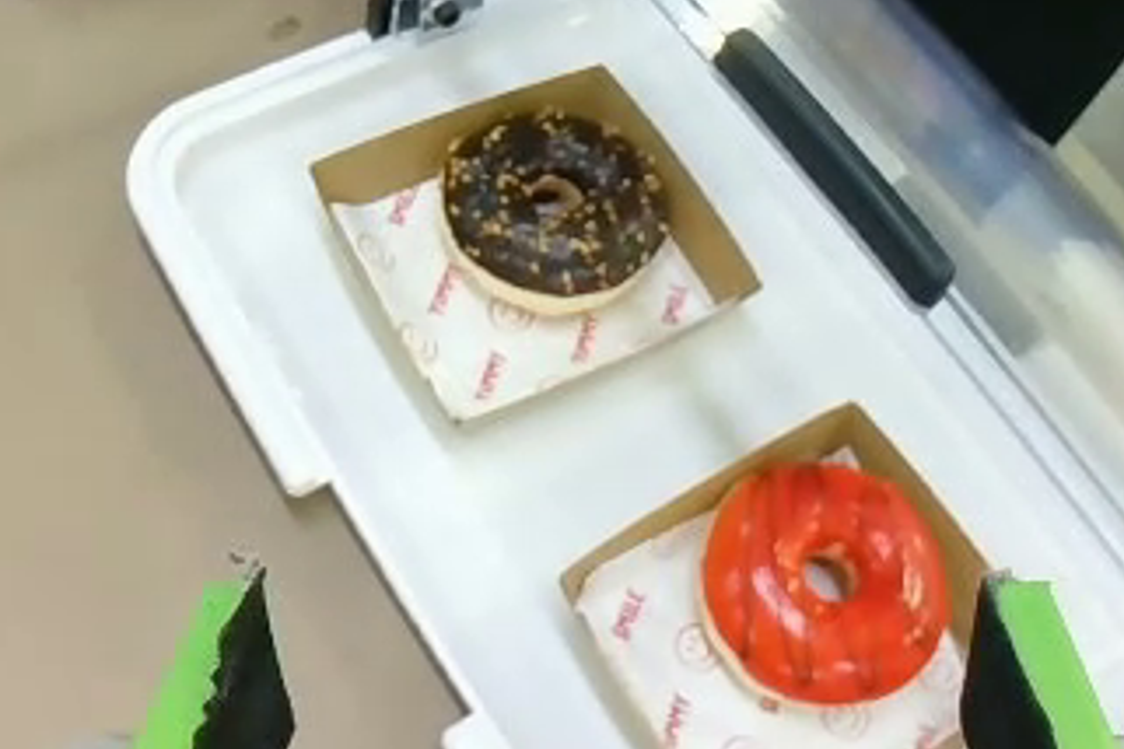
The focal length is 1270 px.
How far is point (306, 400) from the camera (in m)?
0.473
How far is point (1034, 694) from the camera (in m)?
0.112
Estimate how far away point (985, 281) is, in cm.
32.0
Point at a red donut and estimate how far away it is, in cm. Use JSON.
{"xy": [793, 519], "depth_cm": 44.3}
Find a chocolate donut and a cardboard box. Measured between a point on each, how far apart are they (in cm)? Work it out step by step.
Chocolate donut: pixel (551, 204), depth ≈ 52.4 cm
Cardboard box: pixel (842, 432), depth ≈ 48.2 cm
Gap in the image plane ≈ 14.5 cm
Depth gap = 52.4 - 48.2 = 4.2 cm
Distance = √(gap in the image plane² + depth gap²) = √(14.5² + 4.2²) = 15.1 cm
